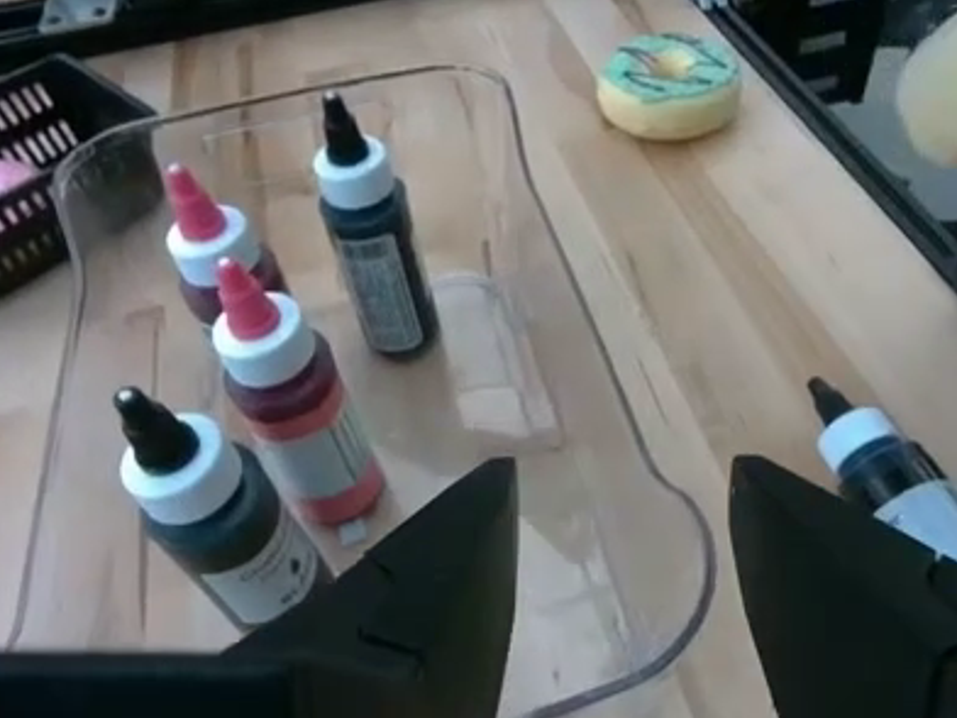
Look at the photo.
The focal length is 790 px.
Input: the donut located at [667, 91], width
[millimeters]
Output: About 79 millimeters across.
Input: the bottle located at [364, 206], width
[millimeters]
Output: About 31 millimeters across.
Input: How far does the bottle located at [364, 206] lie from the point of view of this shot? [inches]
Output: The camera is 11.6 inches from the bottle located at [364, 206].
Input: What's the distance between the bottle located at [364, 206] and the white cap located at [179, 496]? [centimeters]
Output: roughly 13.1 centimeters
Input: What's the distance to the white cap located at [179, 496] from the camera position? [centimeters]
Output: Maybe 20.6 centimeters.
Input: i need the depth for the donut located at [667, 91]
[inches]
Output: That's 17.1 inches.
